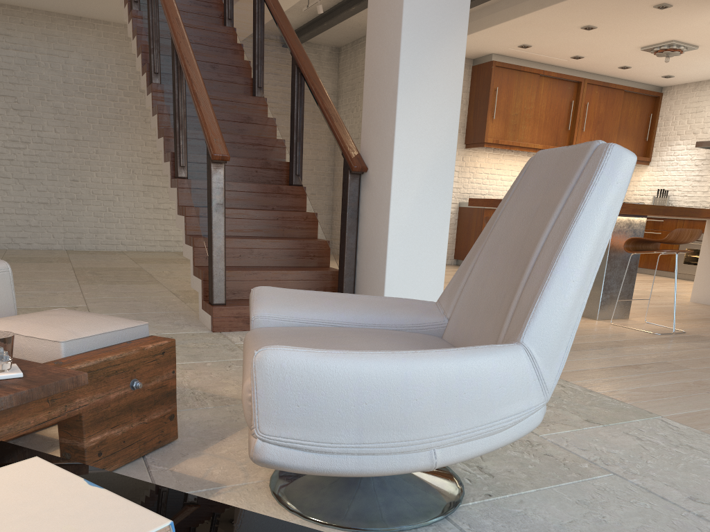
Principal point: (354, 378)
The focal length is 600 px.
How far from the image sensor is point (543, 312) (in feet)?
4.72

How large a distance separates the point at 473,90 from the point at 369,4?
5.23m

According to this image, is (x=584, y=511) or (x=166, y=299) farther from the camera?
(x=166, y=299)

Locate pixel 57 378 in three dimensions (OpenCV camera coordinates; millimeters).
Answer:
(-692, 0, 1408)

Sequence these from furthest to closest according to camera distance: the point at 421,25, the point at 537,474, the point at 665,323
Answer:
the point at 665,323, the point at 421,25, the point at 537,474

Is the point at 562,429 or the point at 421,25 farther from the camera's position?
the point at 421,25

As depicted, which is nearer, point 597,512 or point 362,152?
point 597,512

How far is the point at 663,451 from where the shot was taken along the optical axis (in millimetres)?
2214

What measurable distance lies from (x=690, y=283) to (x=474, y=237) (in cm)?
299

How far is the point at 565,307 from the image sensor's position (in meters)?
1.46

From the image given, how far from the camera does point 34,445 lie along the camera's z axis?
77.8 inches

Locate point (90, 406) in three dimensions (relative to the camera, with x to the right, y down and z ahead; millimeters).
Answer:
(-740, 78, 1691)

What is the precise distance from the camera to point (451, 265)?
29.5ft

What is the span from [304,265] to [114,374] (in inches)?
110

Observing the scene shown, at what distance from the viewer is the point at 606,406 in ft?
8.87

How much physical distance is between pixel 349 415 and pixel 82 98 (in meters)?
8.27

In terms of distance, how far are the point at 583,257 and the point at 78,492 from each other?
3.95 ft

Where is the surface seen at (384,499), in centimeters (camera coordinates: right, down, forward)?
(8, 33, 165)

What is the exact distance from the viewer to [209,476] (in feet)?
5.97

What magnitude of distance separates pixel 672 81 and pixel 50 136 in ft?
29.0

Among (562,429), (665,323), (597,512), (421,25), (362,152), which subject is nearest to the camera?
(597,512)

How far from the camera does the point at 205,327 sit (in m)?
3.88

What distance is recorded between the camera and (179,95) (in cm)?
425
